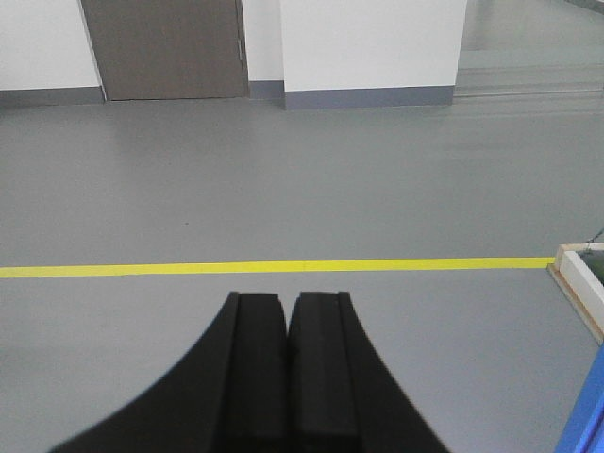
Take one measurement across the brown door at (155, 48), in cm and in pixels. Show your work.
Real size ~ 90.2 cm
Edges: (93, 50), (244, 47)
Size in the image = sqrt((244 - 93)**2 + (50 - 47)**2) = 151 px
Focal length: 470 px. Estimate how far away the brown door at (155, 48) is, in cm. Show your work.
Depth = focal length * real size / size in the image = 470 * 90.2 / 151 = 280.8 cm
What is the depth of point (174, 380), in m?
0.097
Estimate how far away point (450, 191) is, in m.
1.844
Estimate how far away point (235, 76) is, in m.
2.858
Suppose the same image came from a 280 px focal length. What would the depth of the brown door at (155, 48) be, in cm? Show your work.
Depth = focal length * real size / size in the image = 280 * 90.2 / 151 = 167.3 cm
